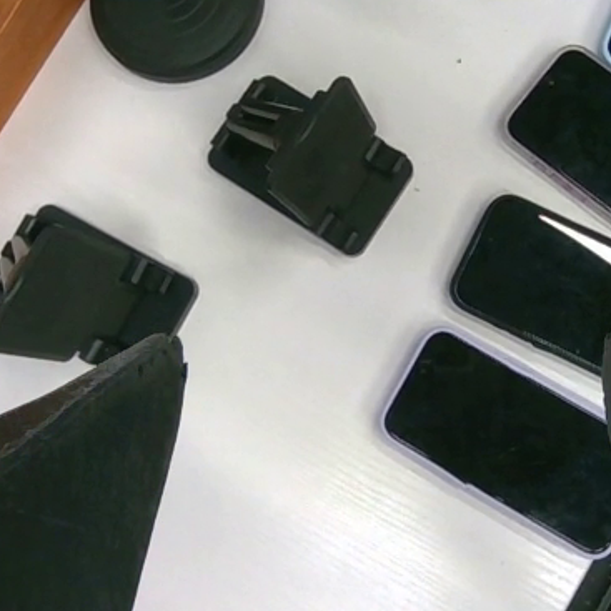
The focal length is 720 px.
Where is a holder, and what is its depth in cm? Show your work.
Position in the image: (85, 295)
Endpoints: (53, 359), (117, 241)
Size in the image = sqrt((117 - 53)^2 + (359 - 241)^2) = 134 px
Physical size: about 7.1 cm
Distance = focal length * physical size / size in the image = 720 * 7.1 / 134 = 38.1 cm
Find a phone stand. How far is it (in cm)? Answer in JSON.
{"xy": [302, 153], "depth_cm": 35.0}
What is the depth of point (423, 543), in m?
0.41
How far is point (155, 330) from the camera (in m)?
0.43
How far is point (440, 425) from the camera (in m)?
0.41
